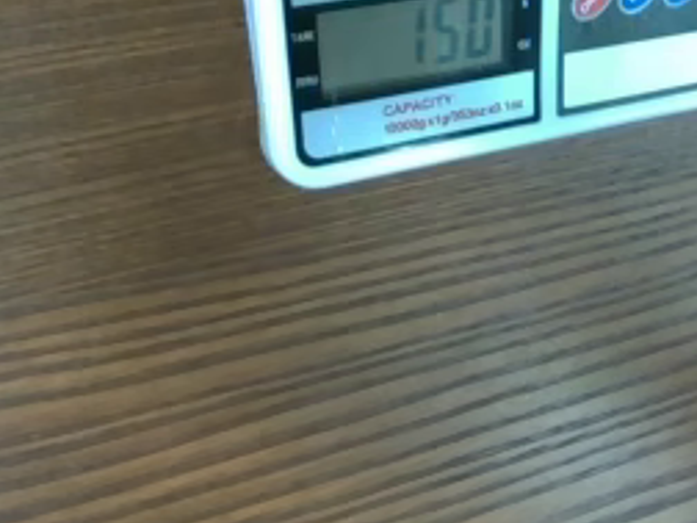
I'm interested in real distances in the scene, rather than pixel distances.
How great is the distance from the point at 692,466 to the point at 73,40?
0.25 m

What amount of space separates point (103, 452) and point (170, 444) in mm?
17

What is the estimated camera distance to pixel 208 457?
244mm

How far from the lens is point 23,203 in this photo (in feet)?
0.68

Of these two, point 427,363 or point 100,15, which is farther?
point 427,363

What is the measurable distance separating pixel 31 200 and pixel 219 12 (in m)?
0.06

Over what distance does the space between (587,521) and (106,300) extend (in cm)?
17.9

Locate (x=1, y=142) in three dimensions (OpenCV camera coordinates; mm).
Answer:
(-78, -27, 202)

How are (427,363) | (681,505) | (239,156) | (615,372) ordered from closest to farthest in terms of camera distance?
(239,156)
(427,363)
(615,372)
(681,505)

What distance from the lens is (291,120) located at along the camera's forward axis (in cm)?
20.8

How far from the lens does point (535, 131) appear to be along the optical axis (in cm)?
23.6

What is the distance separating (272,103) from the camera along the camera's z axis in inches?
8.07

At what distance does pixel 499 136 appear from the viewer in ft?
0.76

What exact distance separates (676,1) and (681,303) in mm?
101

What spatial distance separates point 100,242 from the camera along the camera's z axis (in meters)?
0.22

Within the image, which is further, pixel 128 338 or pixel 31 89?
pixel 128 338

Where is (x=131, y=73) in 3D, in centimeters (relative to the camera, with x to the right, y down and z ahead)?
(-5.1, -4.4, 20.8)

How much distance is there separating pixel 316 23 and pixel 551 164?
90 mm

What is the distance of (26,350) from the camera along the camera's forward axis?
217 mm

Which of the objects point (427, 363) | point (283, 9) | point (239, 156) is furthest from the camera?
point (427, 363)

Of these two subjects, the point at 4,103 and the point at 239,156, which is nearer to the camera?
the point at 4,103

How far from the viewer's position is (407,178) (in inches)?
9.53

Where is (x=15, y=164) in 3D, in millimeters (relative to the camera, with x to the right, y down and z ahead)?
(-76, -22, 204)
